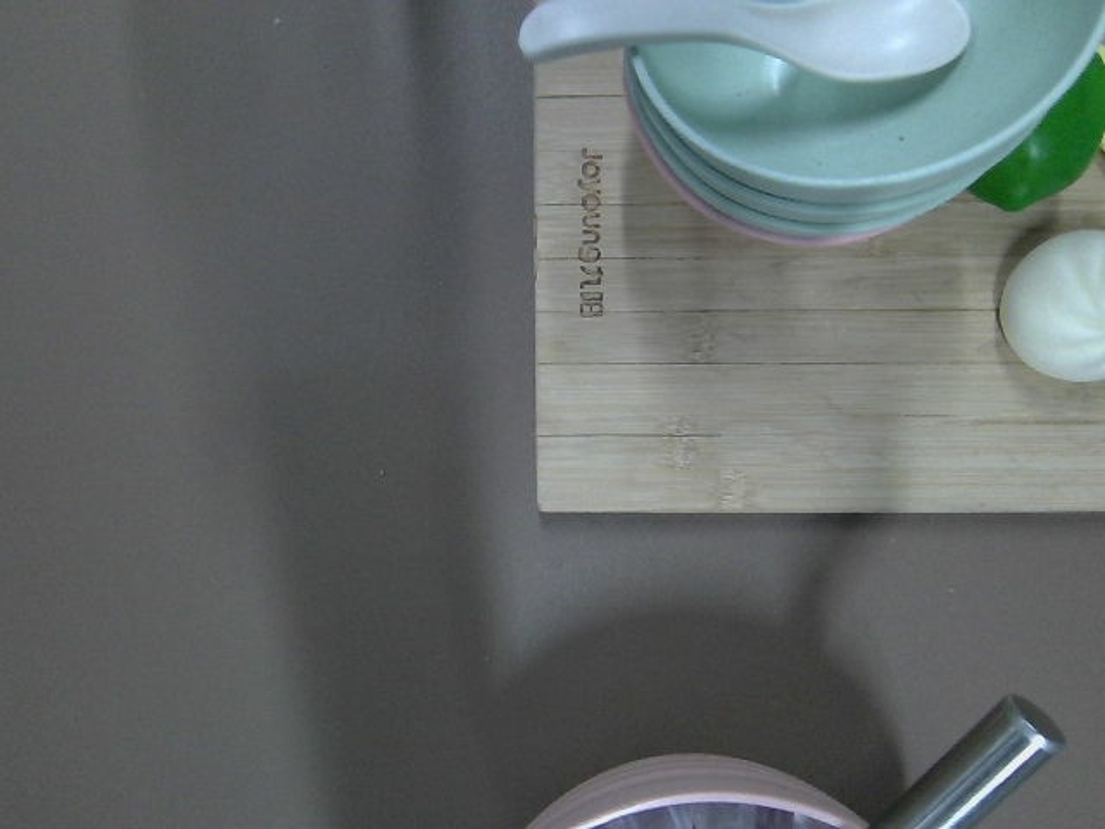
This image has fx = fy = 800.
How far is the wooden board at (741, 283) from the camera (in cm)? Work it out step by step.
True span ≈ 19.5 cm
Endpoints: (537, 283), (1002, 283)
Span in the image = 1002 − 537 = 465 px
Depth = focal length × true span / span in the image = 800 × 19.5 / 465 = 33.5 cm
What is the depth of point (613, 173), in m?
0.338
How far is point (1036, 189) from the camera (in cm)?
29.8
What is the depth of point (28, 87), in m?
0.358
